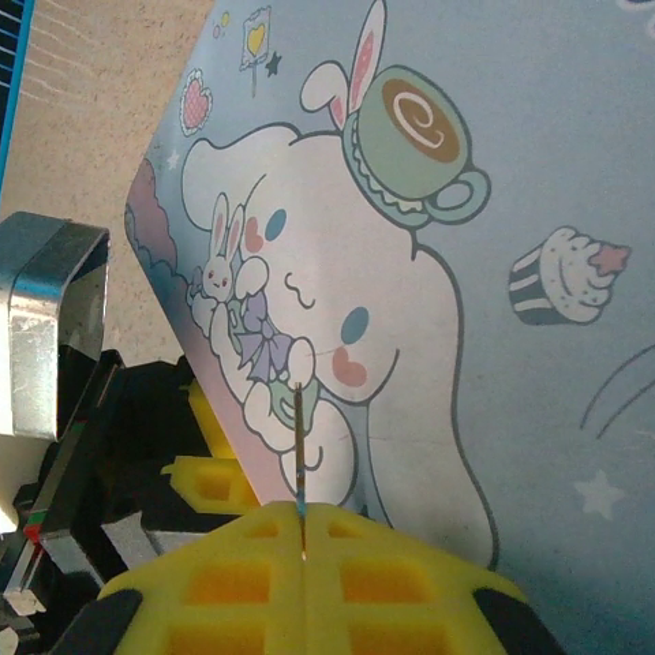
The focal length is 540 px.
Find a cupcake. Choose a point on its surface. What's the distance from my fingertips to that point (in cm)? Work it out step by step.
Where the fingertips would meet: pixel (306, 531), depth ≈ 9.3 cm
Cupcake: pixel (561, 283), depth ≈ 7.6 cm
Ahead = object depth - fingertip depth = 7.6 - 9.3 = -1.7 cm
Right of the fingertips ≈ 3.6 cm
Down from the fingertips ≈ -4.2 cm
Distance = √(ahead² + right² + down²) = √((-1.7)² + 3.6² + (-4.2)²) = 5.8 cm
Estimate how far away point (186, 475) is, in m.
0.137
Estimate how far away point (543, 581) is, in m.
0.074
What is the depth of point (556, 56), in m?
0.079
